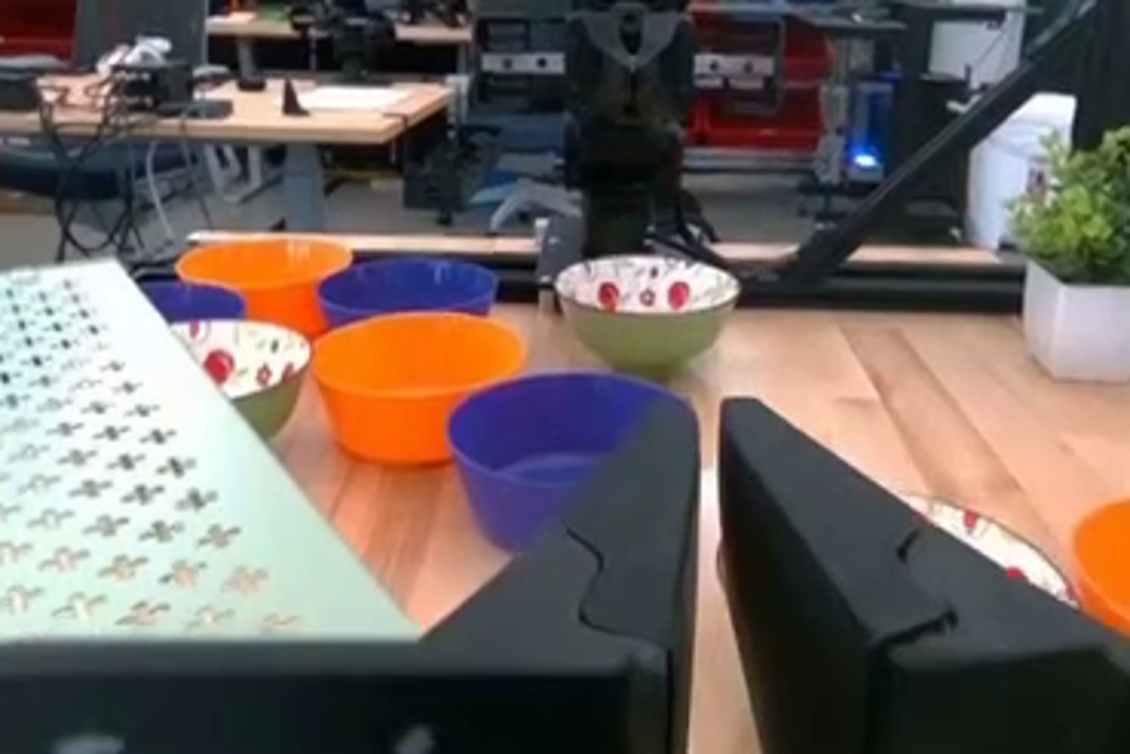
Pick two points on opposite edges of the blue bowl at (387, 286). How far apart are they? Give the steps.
Physical size ≈ 12.1 cm
Edge pixels: (319, 298), (496, 281)
Size in pixels = sqrt((496 - 319)^2 + (298 - 281)^2) = 178 px
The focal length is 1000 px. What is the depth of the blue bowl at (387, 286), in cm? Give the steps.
Distance from the camera = focal length * physical size / size in pixels = 1000 * 12.1 / 178 = 68.0 cm
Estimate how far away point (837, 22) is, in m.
3.52
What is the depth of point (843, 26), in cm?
351.1
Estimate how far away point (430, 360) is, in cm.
60.5
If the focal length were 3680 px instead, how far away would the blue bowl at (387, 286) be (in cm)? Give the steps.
Distance from the camera = focal length * physical size / size in pixels = 3680 * 12.1 / 178 = 250.2 cm
